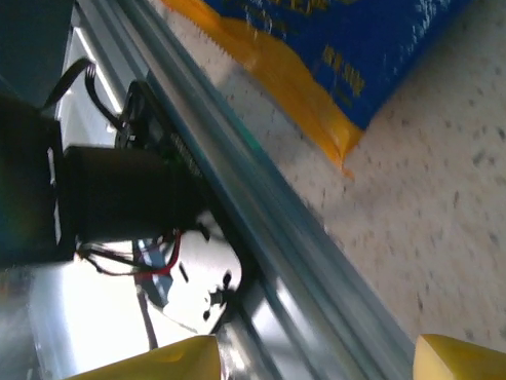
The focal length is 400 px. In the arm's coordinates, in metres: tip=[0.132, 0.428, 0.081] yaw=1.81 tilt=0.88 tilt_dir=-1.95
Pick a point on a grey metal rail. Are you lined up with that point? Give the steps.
Grey metal rail: at (288, 254)
Going straight down, the gripper lands at: (453, 303)
Gap right in the picture ~ -0.091 m
Gap up in the picture ~ 0.011 m
Picture right, in the arm's axes = (cos(yaw), sin(yaw)) = (cos(1.81), sin(1.81)) = (-0.237, 0.972)
Picture up, in the arm's axes = (-sin(yaw), cos(yaw)) = (-0.972, -0.237)
Move = gap right * picture right + gap up * picture up = -0.091 * (-0.237, 0.972) + 0.011 * (-0.972, -0.237) = (0.011, -0.091) m
New position = tip + move = (0.132, 0.428) + (0.011, -0.091) = (0.143, 0.337) m
Length of the move = sqrt(0.011**2 + (-0.091)**2) = 0.092 m
Lined up (within 0.02 m)? 0.092 >= 0.02, so no
